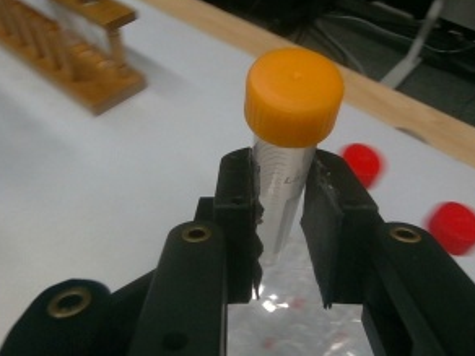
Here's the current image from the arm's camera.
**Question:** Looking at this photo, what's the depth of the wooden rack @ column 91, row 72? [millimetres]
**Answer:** 364

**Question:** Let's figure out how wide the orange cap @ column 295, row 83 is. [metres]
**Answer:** 0.017

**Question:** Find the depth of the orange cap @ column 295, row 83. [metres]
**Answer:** 0.061

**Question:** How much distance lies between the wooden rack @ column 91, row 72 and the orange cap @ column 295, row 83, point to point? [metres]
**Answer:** 0.355

